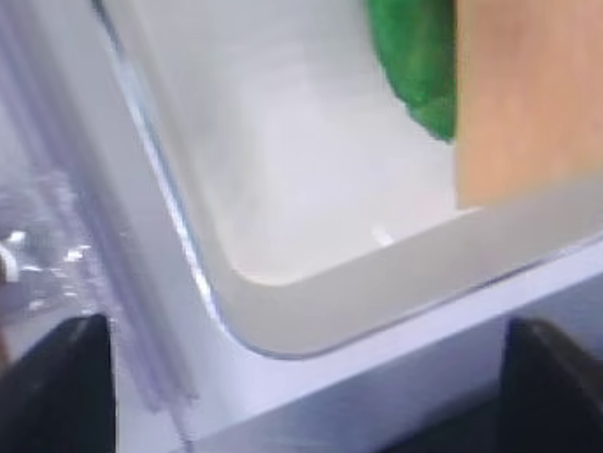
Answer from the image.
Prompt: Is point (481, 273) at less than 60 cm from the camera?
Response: yes

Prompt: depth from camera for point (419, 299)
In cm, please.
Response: 25.8 cm

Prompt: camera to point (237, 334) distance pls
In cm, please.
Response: 24.9 cm

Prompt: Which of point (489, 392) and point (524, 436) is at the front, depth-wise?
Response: point (524, 436)

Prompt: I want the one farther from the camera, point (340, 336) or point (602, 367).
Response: point (340, 336)

